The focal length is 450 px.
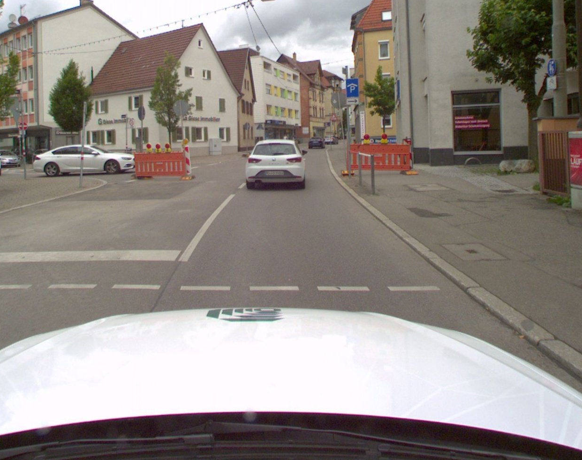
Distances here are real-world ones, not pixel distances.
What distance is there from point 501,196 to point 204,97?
29.6 meters

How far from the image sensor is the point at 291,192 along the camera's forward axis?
483 inches

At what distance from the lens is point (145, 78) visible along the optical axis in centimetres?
3312

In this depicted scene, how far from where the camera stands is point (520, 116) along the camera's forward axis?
18.6m

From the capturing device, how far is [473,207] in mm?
9222

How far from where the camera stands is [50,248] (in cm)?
623

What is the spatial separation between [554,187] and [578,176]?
2.15 metres

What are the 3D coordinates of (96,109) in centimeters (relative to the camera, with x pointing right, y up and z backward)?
(-1631, 974, -3539)

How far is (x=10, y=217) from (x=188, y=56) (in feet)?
92.7

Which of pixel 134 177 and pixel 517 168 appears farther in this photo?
pixel 134 177

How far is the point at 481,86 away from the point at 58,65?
32.4 m

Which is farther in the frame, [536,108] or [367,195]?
[536,108]

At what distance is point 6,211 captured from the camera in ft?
31.7

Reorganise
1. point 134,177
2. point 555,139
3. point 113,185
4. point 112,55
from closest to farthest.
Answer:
1. point 555,139
2. point 113,185
3. point 134,177
4. point 112,55

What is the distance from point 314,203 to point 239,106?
37.0 m

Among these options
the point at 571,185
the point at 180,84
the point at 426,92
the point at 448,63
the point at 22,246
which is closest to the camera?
the point at 22,246

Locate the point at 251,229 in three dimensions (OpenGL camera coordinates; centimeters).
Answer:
(-68, 3, -754)

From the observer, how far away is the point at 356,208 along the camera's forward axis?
382 inches

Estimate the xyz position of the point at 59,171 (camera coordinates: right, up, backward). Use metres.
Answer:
(-10.76, 2.57, -19.91)

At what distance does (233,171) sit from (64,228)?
12.4 meters

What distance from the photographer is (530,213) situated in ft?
27.7

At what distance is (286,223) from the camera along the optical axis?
318 inches

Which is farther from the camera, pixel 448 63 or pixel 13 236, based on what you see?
pixel 448 63
